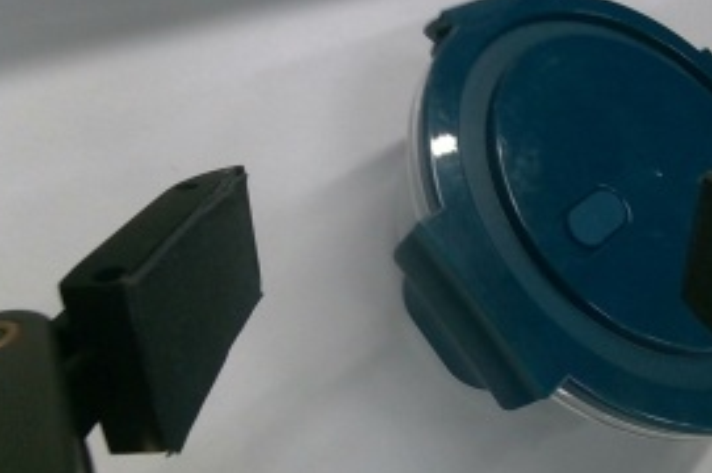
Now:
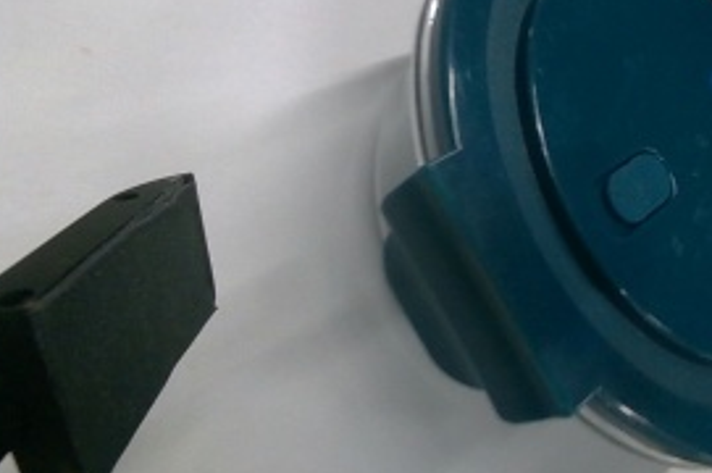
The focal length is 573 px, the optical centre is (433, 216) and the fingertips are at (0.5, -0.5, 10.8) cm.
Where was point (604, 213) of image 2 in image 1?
[566, 240]
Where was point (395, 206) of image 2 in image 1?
[403, 255]
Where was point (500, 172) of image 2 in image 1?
[476, 219]
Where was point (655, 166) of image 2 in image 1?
[610, 199]
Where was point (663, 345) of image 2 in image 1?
[628, 339]
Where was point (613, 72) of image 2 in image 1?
[569, 127]
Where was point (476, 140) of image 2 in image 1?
[456, 197]
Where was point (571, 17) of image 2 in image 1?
[529, 89]
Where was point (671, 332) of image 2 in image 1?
[634, 329]
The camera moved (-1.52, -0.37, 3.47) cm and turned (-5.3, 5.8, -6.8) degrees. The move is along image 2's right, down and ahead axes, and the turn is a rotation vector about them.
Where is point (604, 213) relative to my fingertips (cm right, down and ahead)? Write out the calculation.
In image 1: (566, 240)
Lens distortion: small
With the camera's turn undone = (566, 240) rotated by (5.3, -5.8, 6.8) degrees = (506, 199)
Shift in x = 506 - 604 = -98 px
Pixels from centre = 506 - 433 = 73 px
Depth = (focal length * move right - pixels from centre * move ahead) / shift = (573 * (-1.52) - 73 * 3.47) / (-98) = (-870.96 - 253.31) / (-98) = -1124.27 / (-98) = 11.5 cm
Right of the camera = (x - centre x) * depth / focal length = (604 - 433) * 11.5 / 573 = 3.4 cm
Down from the camera = (y - centre y) * depth / focal length = (213 - 216) * 11.5 / 573 = -0.1 cm
Offset = (right, down, depth) - fingertips = (3.4, -0.1, 11.5) - (0.5, -0.5, 10.8) = (2.9, 0.4, 0.7) cm
Would the fingertips close on that exact spot? maybe
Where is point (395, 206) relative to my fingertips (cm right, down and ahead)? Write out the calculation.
In image 1: (403, 255)
Lens distortion: small
With the camera's turn undone = (403, 255) rotated by (5.3, -5.8, 6.8) degrees = (343, 195)
Shift in x = 343 - 395 = -52 px
Pixels from centre = 343 - 433 = -90 px
Depth = (focal length * move right - pixels from centre * move ahead) / shift = (573 * (-1.52) - (-90) * 3.47) / (-52) = (-870.96 - (-312.3)) / (-52) = -558.66 / (-52) = 10.7 cm
Right of the camera = (x - centre x) * depth / focal length = (395 - 433) * 10.7 / 573 = -0.7 cm
Down from the camera = (y - centre y) * depth / focal length = (206 - 216) * 10.7 / 573 = -0.2 cm
Offset = (right, down, depth) - fingertips = (-0.7, -0.2, 10.7) - (0.5, -0.5, 10.8) = (-1.2, 0.3, -0.1) cm
Would the fingertips close on that exact spot? yes
